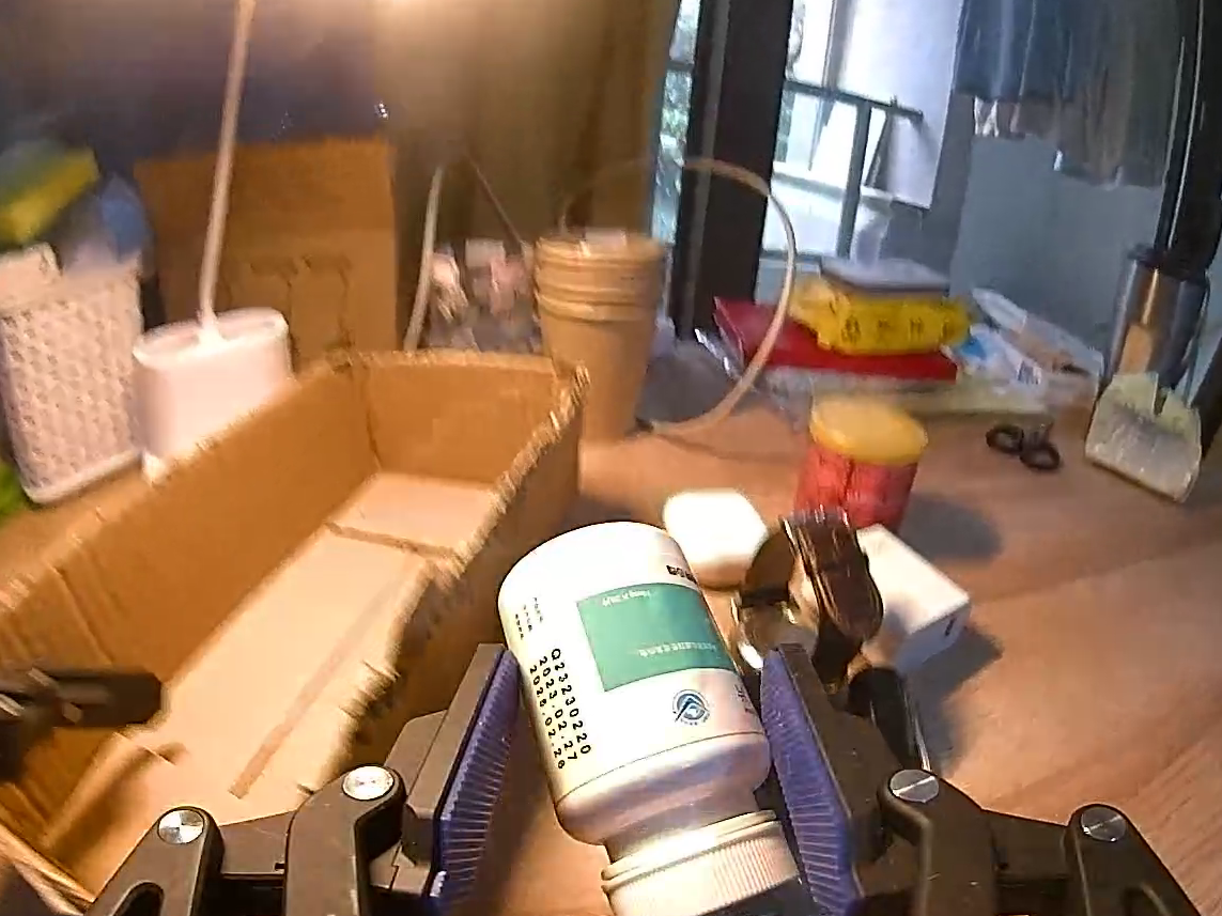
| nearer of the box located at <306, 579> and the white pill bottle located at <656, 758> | The white pill bottle |
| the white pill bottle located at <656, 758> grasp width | 0.037 meters |
